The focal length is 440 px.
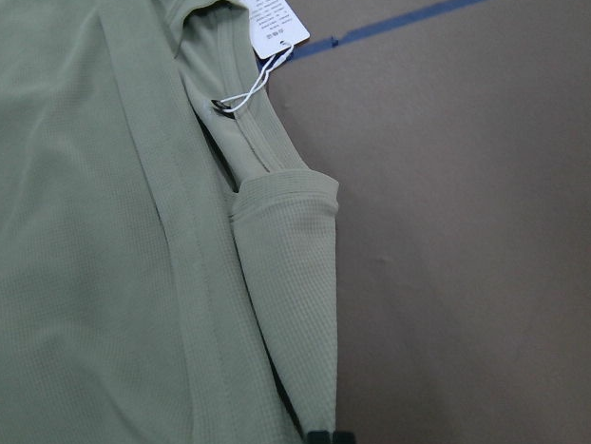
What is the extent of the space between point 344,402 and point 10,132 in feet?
0.96

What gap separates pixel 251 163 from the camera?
0.28 metres

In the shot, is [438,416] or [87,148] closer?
[438,416]

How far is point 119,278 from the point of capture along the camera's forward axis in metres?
0.27

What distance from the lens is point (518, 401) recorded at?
22.2 cm

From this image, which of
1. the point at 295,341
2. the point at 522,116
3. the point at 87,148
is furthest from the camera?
the point at 87,148

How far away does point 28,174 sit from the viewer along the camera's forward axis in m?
0.30

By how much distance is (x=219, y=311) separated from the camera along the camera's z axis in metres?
0.22

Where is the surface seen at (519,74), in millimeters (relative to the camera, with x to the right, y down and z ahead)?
(146, -96, 287)

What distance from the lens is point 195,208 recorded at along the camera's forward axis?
0.26 metres

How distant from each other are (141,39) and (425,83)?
8.36 inches

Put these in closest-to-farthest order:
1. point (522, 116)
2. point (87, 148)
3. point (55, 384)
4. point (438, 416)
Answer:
point (438, 416) < point (55, 384) < point (522, 116) < point (87, 148)

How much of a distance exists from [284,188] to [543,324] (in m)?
0.15

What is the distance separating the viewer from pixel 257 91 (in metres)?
0.30

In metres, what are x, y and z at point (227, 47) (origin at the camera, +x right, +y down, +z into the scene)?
(-0.049, -0.127, 0.319)

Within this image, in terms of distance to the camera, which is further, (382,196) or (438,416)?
(382,196)

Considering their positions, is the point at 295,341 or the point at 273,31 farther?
the point at 273,31

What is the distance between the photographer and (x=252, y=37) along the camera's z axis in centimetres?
32.0

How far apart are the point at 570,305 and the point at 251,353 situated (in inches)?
6.77

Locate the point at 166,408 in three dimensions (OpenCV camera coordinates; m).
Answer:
(-0.068, 0.099, 0.233)

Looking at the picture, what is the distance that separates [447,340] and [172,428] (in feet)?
0.50

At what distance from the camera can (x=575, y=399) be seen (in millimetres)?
219

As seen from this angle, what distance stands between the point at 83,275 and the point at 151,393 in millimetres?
86
